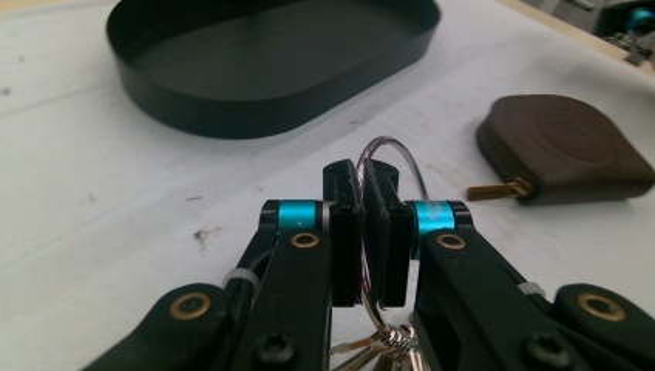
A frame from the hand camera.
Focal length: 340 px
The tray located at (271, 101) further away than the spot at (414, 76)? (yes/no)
No.
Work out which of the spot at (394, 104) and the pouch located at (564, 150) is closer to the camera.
The pouch located at (564, 150).
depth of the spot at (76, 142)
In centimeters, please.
18.2 cm.
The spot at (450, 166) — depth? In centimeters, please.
22.7 cm.
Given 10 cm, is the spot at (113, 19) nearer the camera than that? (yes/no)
No.
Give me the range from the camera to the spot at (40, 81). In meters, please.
0.207 m.
